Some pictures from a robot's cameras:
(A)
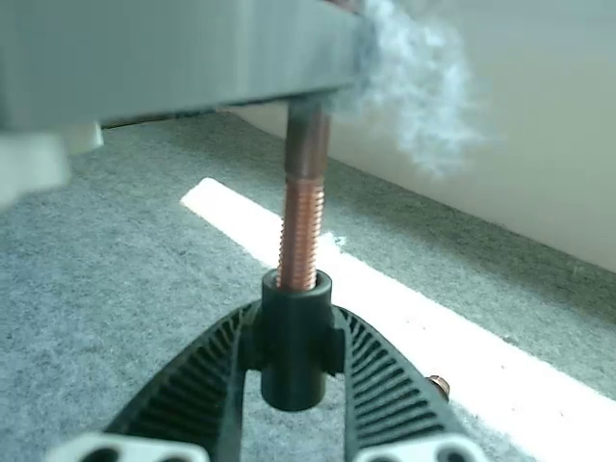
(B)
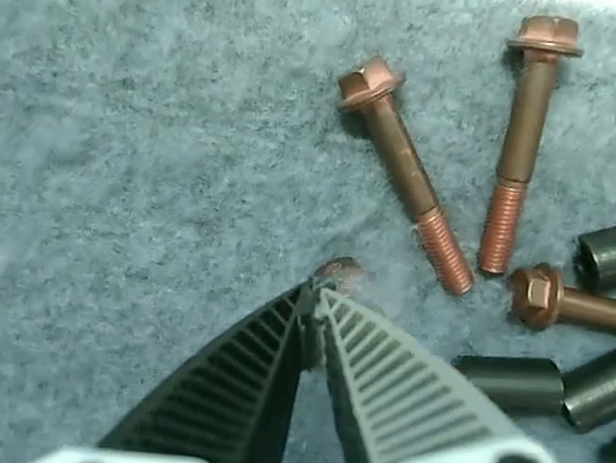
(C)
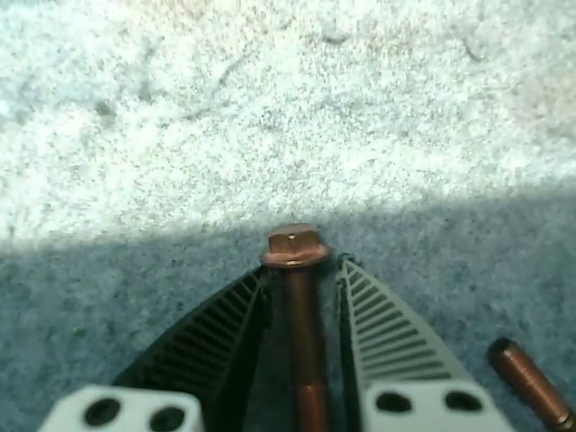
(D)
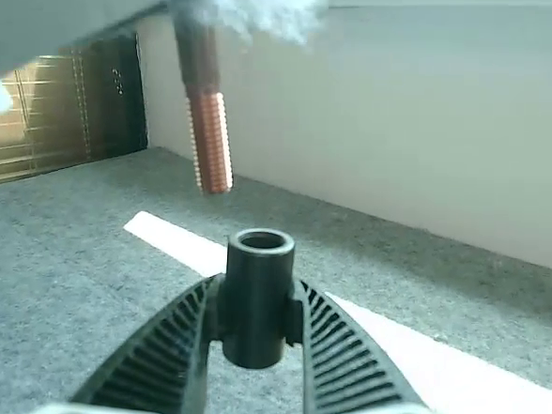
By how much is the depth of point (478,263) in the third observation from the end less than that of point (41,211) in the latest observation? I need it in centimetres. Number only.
36.5
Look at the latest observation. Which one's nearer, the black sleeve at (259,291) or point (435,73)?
black sleeve at (259,291)
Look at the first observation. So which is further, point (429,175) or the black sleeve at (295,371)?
point (429,175)
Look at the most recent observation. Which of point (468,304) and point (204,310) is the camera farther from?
point (468,304)
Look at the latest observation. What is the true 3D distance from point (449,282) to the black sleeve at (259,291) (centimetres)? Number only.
34.2
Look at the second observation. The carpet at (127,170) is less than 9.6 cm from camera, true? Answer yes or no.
no
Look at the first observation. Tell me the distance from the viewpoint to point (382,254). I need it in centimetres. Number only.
41.4
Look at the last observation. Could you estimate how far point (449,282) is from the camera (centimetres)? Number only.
40.5
